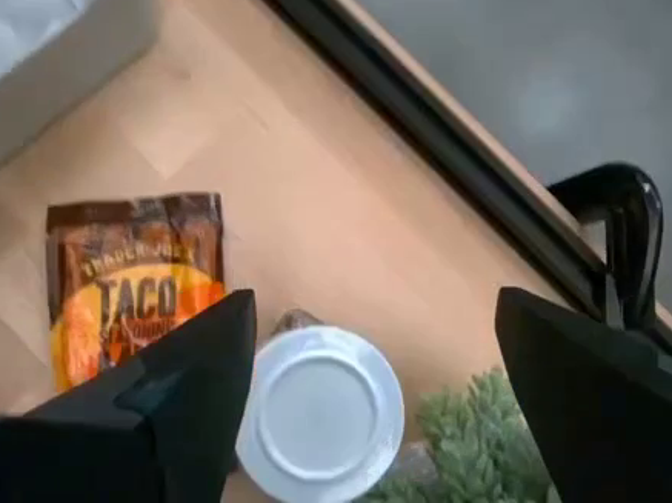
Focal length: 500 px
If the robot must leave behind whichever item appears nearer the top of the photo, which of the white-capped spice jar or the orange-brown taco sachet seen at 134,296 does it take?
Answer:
the white-capped spice jar
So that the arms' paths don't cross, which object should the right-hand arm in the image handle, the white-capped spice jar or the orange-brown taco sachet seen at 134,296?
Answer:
the white-capped spice jar
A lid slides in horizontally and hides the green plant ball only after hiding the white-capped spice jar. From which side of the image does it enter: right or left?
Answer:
left
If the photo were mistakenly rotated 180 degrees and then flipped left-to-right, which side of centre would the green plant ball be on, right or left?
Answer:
right
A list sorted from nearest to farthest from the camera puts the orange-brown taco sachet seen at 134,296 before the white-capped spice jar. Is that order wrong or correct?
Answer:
wrong
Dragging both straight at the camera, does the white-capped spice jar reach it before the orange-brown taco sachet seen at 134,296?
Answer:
yes
